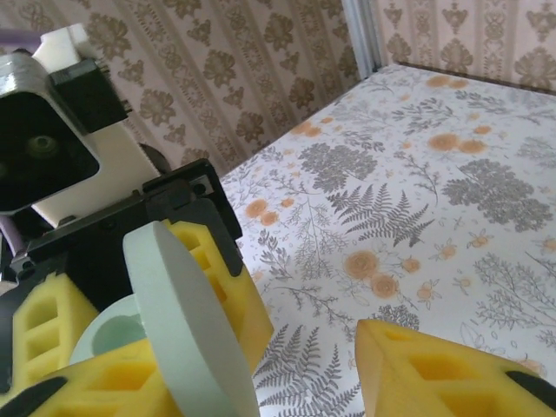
Depth check: is the lid at (192, 330) in front of pixel (208, 168) from the camera's point of view? Answer yes or no.
Answer:
yes
Judging from the image, how far is pixel (208, 168) from the lid at (192, 330), in inches? Number only.
Answer:
4.3
Estimate how far from the lens pixel (204, 354) is. Answer in inches. Number only.
Answer:
2.5
